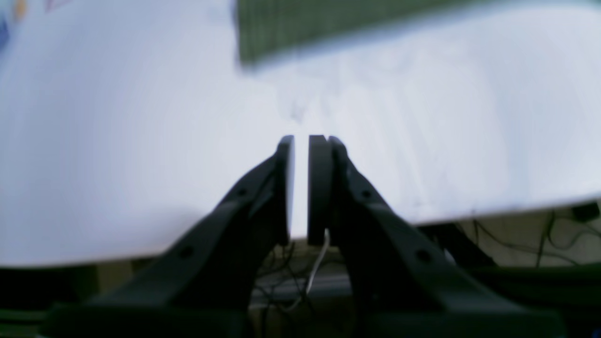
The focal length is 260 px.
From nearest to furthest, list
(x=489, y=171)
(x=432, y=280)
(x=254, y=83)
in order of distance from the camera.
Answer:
1. (x=432, y=280)
2. (x=489, y=171)
3. (x=254, y=83)

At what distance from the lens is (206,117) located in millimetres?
246

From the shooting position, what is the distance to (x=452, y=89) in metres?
0.198

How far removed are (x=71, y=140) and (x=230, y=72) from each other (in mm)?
201

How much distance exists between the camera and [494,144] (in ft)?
0.593

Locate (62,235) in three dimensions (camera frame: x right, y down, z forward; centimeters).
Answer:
(-24.3, 6.4, 25.1)

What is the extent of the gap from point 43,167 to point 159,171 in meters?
0.160

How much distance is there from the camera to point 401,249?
63mm

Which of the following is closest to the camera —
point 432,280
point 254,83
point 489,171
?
point 432,280

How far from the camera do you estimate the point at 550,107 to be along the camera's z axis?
0.179 meters

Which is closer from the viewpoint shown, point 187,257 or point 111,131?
point 187,257

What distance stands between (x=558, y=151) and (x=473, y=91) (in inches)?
2.71

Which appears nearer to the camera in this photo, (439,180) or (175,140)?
(439,180)

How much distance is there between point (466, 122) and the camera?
0.189 metres

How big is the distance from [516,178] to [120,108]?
1.211 feet

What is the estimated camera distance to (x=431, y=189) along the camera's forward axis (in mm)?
183

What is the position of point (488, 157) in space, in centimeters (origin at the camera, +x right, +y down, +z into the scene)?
(13.0, -1.0, 18.0)

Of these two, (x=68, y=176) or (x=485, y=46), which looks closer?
(x=485, y=46)

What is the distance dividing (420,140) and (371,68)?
0.077 meters

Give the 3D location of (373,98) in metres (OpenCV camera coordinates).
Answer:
(0.057, -0.060, 0.211)

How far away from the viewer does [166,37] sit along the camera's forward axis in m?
0.289

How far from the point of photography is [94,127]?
28.0 centimetres
